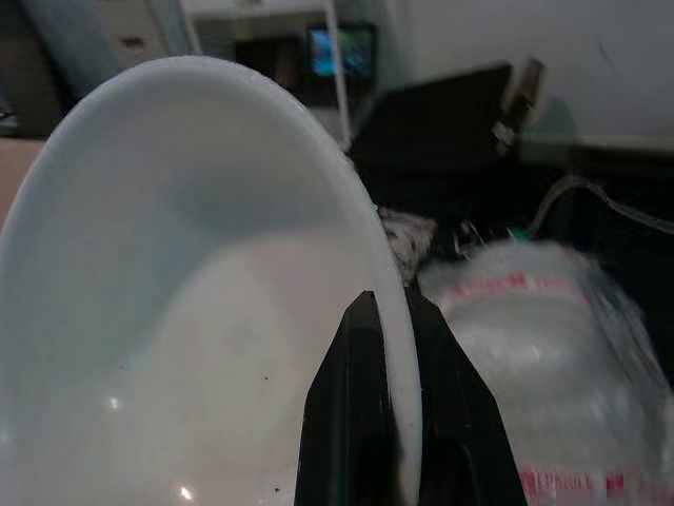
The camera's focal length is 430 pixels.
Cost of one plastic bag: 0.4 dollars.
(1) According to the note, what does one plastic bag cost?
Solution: One plastic bag costs 0.4 dollars.
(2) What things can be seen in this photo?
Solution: A white bowl, black gripper fingers, a clear plastic bag with red printing, a lit screen and some dark objects in the background are in view.
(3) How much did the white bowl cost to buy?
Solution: The photo doesn't show what the bowl cost, so I can't tell.
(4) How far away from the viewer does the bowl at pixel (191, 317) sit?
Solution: roughly 13.7 cm
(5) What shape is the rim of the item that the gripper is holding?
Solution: Its rim is rounded, looking like an oval from this angle.
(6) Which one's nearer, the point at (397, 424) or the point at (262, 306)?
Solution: the point at (397, 424)
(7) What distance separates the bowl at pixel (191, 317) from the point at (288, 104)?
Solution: roughly 8.6 cm
